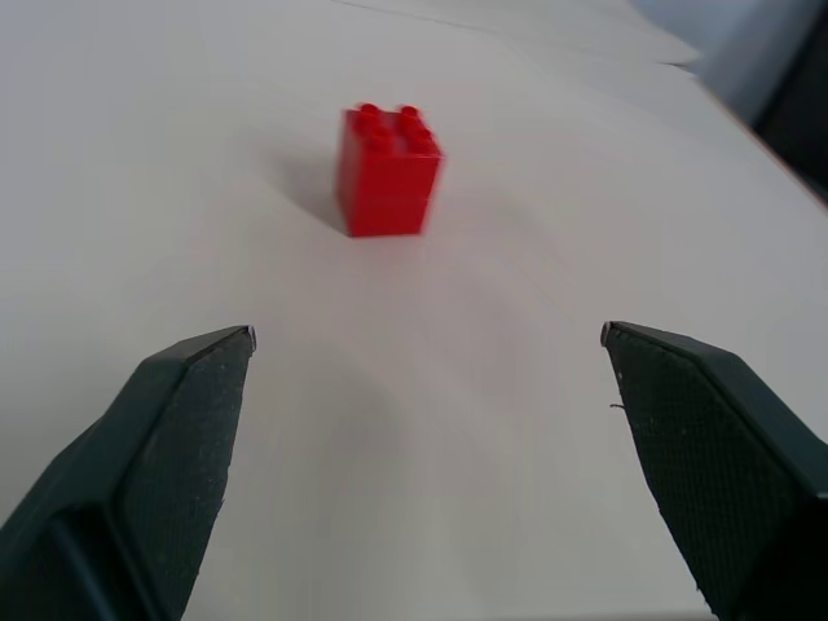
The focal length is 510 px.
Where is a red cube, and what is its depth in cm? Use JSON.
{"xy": [390, 152], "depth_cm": 17.8}
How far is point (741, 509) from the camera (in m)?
0.06
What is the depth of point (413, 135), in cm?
18.5
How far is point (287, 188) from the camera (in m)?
0.21
